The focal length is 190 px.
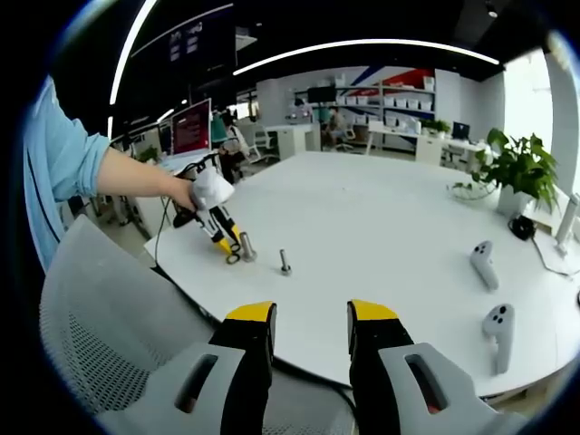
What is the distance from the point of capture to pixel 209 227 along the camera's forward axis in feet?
1.224

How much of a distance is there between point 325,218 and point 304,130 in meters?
3.584

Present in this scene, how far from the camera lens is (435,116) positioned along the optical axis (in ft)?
11.899

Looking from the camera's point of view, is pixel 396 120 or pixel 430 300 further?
pixel 396 120

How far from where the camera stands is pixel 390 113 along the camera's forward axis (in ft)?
14.095

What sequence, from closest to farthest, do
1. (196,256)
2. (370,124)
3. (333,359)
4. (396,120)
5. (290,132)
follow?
1. (333,359)
2. (196,256)
3. (370,124)
4. (290,132)
5. (396,120)

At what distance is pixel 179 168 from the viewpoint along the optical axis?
617mm

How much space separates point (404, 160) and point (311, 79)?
5731mm

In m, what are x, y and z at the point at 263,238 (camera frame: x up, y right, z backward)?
(-0.053, -0.100, -0.470)

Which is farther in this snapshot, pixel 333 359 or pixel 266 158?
pixel 266 158

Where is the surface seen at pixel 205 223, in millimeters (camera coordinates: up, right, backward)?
(-13, -206, -365)

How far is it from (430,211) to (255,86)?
7021 millimetres

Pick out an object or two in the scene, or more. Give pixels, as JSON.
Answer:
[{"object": "light blue sleeve", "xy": [56, 163]}]

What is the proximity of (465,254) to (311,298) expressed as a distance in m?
0.380

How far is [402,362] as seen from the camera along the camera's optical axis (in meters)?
0.046

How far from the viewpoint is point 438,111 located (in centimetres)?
353.1

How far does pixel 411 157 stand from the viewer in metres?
3.970

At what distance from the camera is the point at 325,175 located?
834mm
